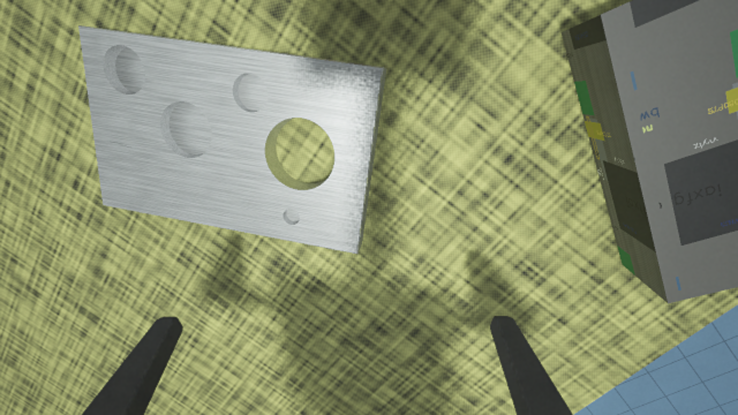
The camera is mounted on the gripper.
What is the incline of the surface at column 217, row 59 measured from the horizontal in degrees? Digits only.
0

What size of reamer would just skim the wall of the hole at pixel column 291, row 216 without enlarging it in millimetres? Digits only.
8

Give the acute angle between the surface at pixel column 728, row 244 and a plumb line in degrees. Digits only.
90

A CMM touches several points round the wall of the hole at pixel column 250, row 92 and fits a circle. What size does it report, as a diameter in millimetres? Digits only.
15

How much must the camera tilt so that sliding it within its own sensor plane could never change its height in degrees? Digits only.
20

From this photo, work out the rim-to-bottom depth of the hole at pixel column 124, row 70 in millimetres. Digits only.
6

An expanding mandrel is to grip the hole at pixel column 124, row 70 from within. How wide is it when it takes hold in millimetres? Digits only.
19

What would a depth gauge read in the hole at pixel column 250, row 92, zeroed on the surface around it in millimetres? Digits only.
4

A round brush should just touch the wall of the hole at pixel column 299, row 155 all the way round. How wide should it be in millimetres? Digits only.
30

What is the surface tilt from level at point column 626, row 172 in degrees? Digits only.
90

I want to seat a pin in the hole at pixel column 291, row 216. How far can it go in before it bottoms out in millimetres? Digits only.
4

